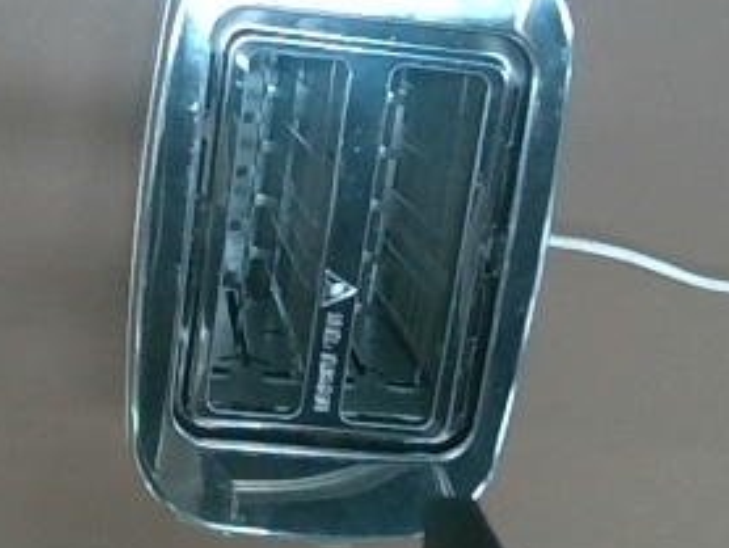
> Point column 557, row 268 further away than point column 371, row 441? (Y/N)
Y
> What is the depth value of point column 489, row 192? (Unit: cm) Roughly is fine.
40 centimeters or so.
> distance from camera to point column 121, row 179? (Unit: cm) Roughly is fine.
Maybe 54 centimeters.
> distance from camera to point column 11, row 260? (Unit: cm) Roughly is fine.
The camera is 54 centimeters from point column 11, row 260.
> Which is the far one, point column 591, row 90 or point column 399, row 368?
Looks like point column 591, row 90.
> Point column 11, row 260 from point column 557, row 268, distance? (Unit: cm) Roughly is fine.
approx 31 centimeters
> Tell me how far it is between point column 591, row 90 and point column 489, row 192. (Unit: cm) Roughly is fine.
21 centimeters or so.
